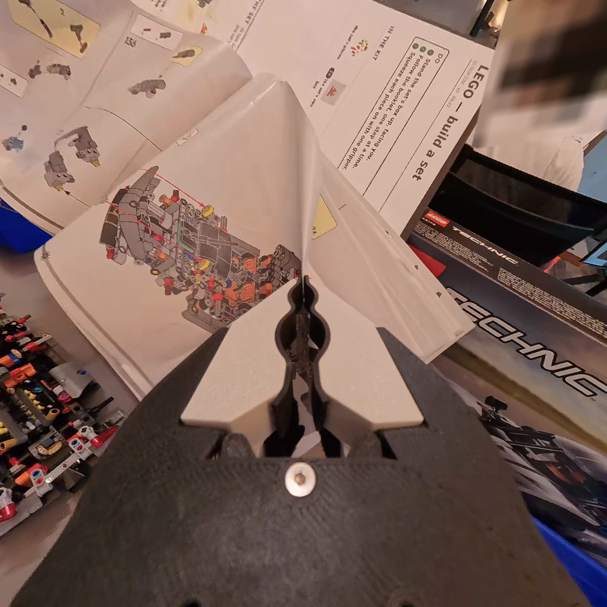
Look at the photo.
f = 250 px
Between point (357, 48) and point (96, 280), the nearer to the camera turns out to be point (96, 280).
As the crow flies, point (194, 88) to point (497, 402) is 354 millimeters.
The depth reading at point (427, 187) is 199 millimeters.
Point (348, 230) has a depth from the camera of 201 millimeters.
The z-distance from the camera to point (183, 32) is 202 millimeters.
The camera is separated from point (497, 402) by 220 millimeters.
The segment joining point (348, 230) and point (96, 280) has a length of 175 millimeters.
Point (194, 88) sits 193 millimeters from the camera.
